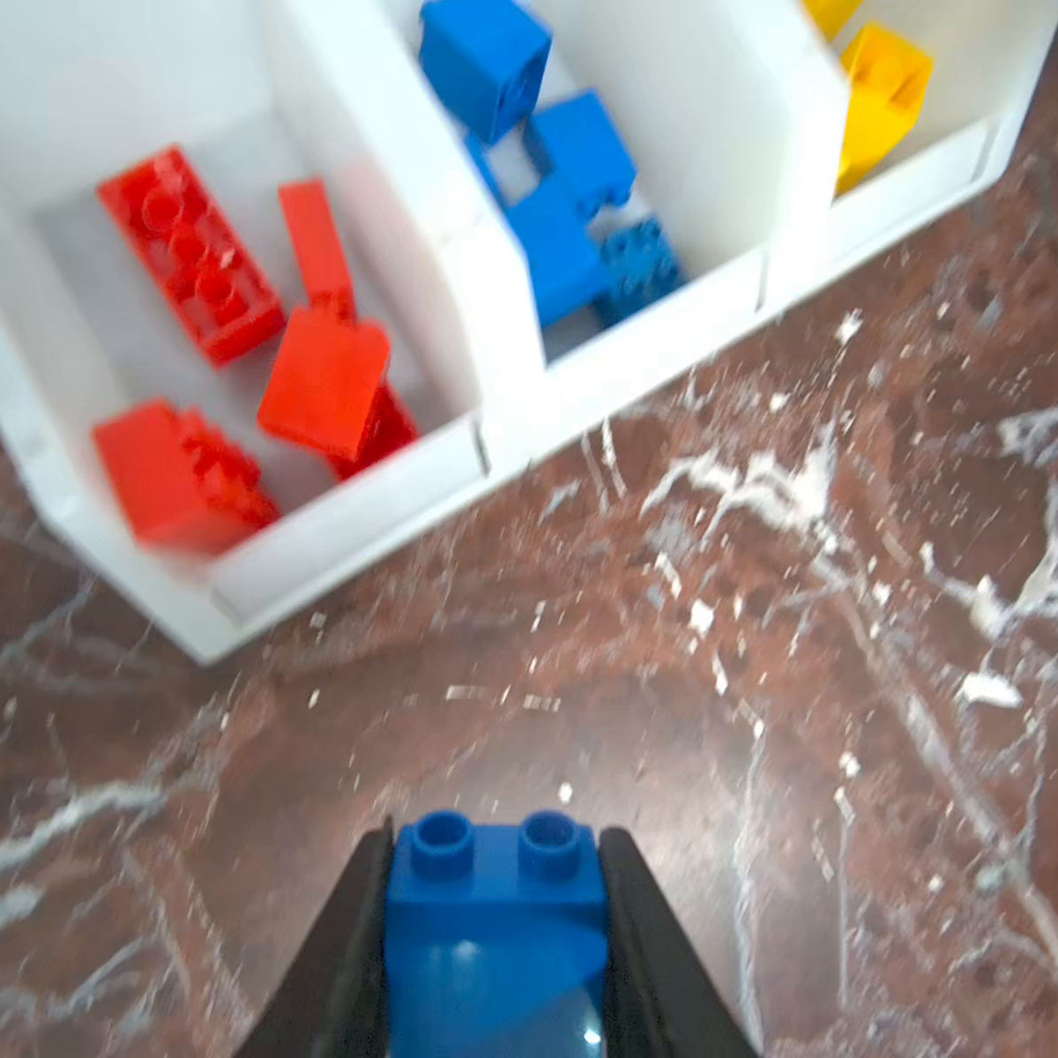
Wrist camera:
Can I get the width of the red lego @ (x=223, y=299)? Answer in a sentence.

That'd be about 0.031 m.

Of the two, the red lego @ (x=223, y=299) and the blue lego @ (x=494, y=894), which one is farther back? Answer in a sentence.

The red lego is the more distant one.

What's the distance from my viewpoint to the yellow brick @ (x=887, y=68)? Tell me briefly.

0.236 m from the camera.

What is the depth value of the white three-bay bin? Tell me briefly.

0.183 m.

